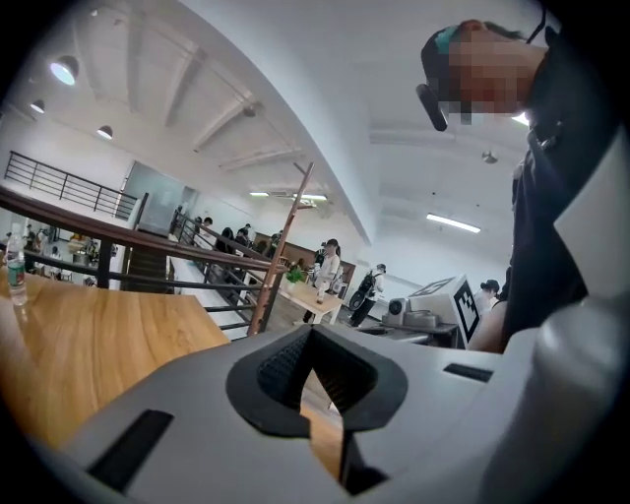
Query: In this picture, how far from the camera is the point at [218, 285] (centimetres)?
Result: 87.8 centimetres
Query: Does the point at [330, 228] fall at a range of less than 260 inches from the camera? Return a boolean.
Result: true
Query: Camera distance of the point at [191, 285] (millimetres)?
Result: 737 millimetres
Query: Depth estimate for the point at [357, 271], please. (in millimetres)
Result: 4279 millimetres
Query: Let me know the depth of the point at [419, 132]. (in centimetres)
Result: 154.0 centimetres
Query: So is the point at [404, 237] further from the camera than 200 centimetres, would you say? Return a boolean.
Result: true
